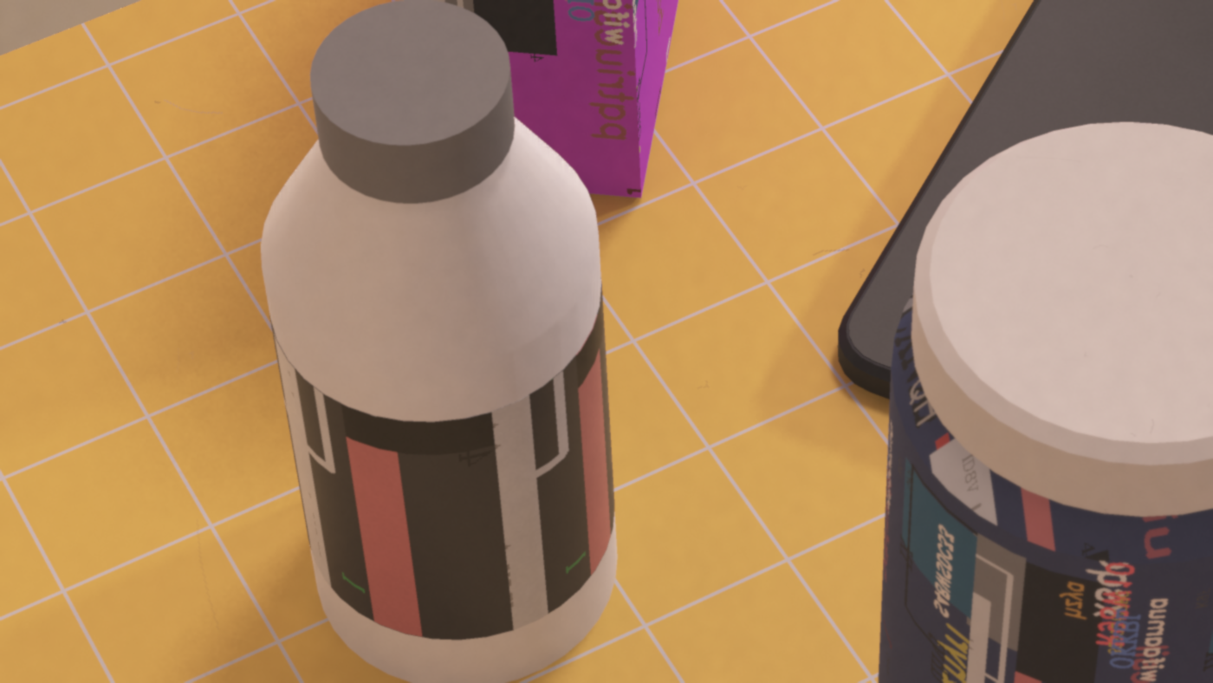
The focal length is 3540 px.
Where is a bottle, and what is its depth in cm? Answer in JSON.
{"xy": [442, 357], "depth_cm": 54.1}
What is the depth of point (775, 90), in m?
0.696
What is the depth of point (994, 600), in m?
0.479
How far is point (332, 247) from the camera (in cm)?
54.0
